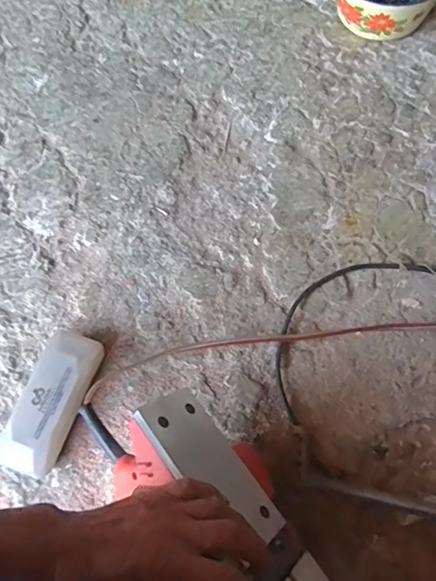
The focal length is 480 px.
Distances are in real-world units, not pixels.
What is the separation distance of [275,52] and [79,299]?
480mm

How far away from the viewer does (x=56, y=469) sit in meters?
0.547

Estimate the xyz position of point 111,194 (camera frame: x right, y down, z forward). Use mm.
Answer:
(-147, -133, 677)

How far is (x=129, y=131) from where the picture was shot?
0.717m

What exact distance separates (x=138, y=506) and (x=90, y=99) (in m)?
0.606

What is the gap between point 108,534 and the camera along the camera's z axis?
1.114ft

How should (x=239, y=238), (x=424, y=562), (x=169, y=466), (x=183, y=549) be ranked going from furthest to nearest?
(x=239, y=238) > (x=424, y=562) > (x=169, y=466) > (x=183, y=549)

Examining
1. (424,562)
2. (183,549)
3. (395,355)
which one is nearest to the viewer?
(183,549)

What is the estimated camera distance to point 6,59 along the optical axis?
0.782m

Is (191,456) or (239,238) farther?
(239,238)

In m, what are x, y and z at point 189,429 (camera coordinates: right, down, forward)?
(-0.026, 0.128, 0.448)

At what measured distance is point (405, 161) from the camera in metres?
0.651

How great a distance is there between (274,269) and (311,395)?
169 mm

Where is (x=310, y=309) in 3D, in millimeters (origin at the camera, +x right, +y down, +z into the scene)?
(118, 24, 604)

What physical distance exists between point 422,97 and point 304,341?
1.355ft

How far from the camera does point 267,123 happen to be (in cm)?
70.5

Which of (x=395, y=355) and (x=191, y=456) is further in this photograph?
(x=395, y=355)

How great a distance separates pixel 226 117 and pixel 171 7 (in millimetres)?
234

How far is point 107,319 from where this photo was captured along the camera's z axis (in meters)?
0.612

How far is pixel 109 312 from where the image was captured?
61.4 centimetres

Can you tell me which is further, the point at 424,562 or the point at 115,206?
the point at 115,206

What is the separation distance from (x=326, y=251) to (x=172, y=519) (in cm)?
38.9

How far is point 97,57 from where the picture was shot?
776 mm
